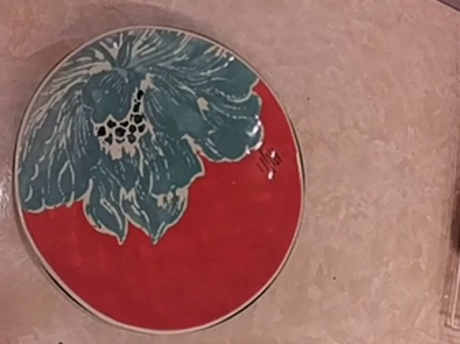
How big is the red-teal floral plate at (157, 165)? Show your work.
Physical span: about 21.1 cm
Edges: (159, 27), (159, 332)
Apparent span = 332 - 27 = 305 px
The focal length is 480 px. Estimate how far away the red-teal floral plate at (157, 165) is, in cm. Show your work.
Distance = focal length * physical span / apparent span = 480 * 21.1 / 305 = 33.2 cm
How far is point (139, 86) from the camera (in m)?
0.336
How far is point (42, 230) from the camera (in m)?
0.275
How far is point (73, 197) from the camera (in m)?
0.297
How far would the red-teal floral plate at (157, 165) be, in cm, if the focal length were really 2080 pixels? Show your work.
Distance = focal length * physical span / apparent span = 2080 * 21.1 / 305 = 143.9 cm
